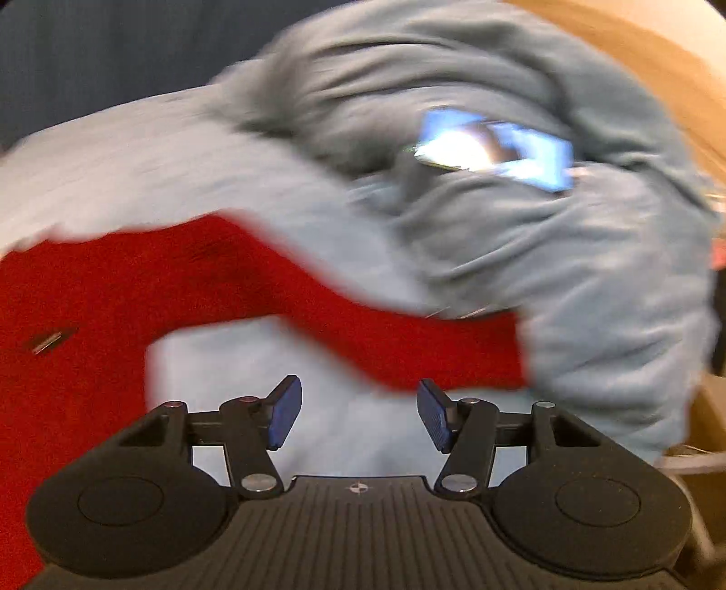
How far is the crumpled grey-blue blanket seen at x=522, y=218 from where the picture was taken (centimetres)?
The range from the camera to the crumpled grey-blue blanket seen at x=522, y=218 is 28.9 centimetres.
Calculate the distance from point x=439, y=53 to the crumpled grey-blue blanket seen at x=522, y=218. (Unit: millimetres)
The distance from point x=439, y=53 to the crumpled grey-blue blanket seen at x=522, y=218 is 282 millimetres.
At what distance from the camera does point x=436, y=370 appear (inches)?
From where the picture was taken, point x=436, y=370 is about 11.1 inches away.
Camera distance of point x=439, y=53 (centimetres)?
The range from the camera to point x=439, y=53 is 36.7 centimetres.
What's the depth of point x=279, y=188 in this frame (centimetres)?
The distance between the lens and point x=279, y=188 is 46.7 centimetres.
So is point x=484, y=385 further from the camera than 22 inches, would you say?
no
